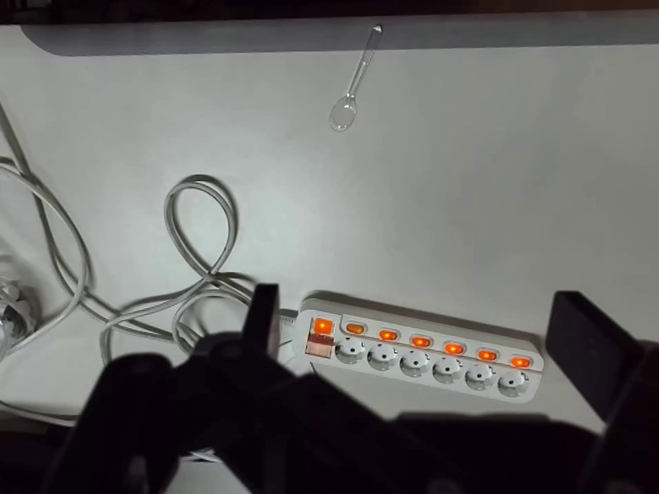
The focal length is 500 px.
What's the straight distance from pixel x=504, y=29 over to pixel x=655, y=395, in centimeters? Just the number.
51.7
Find the depth of pixel x=482, y=29. Measure in centimeters. Just the number.
53.1
Which of these two is further from the camera: pixel x=655, y=395, pixel x=63, y=409?
pixel x=63, y=409
How much more distant than pixel x=504, y=29 is pixel x=445, y=259, in centimeters? Just the number.
10.2
If I'm looking through this camera, how far away is pixel x=646, y=172, in centimeters? Just the number.
57.8
Checking: how far is pixel x=482, y=29 from pixel x=426, y=278, in centimeters? Just the number.
29.2
From where this photo was taken, how far away is pixel x=426, y=278, in centimeters? Just the number.
64.1
